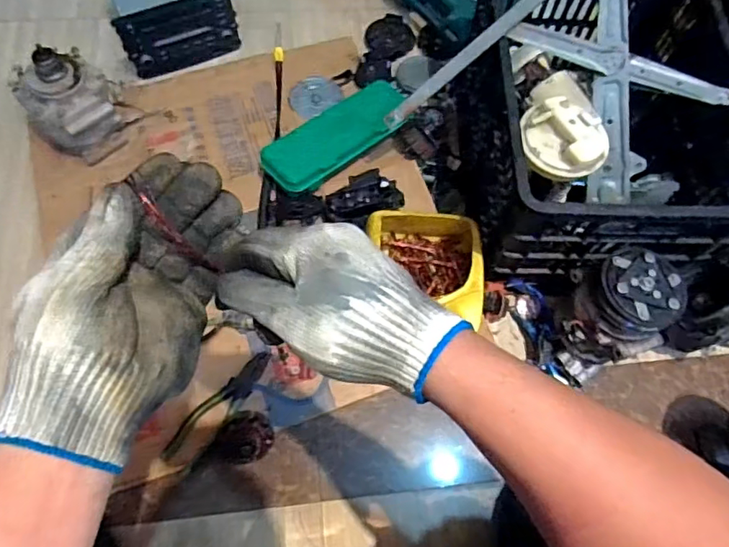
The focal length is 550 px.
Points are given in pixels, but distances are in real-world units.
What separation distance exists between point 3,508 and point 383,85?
904 mm

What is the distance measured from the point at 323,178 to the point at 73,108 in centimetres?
41.5

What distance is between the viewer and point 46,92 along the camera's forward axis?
87.0 cm

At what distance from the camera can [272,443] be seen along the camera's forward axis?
768 millimetres

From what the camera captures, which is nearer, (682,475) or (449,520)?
(682,475)

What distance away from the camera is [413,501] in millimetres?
764

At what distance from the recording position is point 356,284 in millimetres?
279

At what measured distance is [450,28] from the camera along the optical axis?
105.3cm

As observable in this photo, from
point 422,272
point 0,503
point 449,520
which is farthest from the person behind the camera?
point 422,272

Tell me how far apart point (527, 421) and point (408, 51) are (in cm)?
101.0

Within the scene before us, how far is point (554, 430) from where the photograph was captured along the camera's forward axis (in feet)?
0.866

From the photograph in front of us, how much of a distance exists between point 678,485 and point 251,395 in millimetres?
637

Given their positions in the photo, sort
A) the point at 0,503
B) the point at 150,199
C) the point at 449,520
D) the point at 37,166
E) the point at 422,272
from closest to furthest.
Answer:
1. the point at 0,503
2. the point at 150,199
3. the point at 449,520
4. the point at 422,272
5. the point at 37,166

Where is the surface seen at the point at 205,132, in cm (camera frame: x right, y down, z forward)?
(-29.2, -26.0, 101.1)

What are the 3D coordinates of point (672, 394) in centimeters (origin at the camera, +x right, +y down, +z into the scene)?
(47.9, 18.9, 84.1)

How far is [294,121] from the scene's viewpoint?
1014 millimetres

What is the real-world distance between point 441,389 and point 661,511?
4.41 inches

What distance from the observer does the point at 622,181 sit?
81.5 cm

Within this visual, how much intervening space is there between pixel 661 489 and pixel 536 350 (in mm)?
599

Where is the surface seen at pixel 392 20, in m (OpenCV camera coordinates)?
(0.056, -0.514, 1.108)

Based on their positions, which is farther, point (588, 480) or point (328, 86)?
point (328, 86)

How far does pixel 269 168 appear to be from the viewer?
0.903 metres

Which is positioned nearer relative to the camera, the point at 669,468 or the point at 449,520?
the point at 669,468
